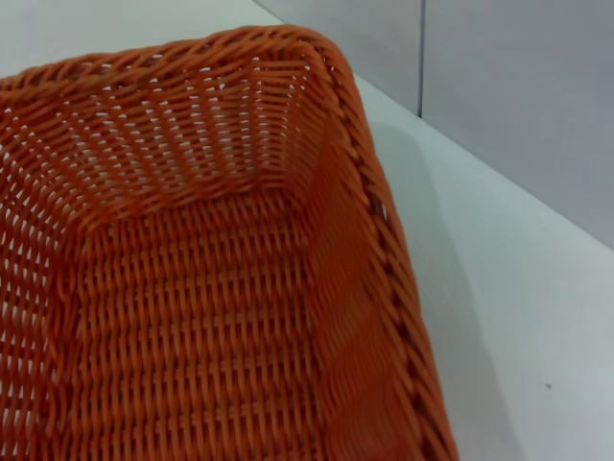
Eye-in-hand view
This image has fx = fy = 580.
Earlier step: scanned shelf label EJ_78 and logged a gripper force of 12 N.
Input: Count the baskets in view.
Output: One
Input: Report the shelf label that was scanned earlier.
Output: EJ_78
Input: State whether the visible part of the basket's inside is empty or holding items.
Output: The visible part of the basket's inside is empty.
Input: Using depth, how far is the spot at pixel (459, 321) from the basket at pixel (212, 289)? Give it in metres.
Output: About 0.138 m.
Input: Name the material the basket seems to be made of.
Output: Woven plastic or wicker
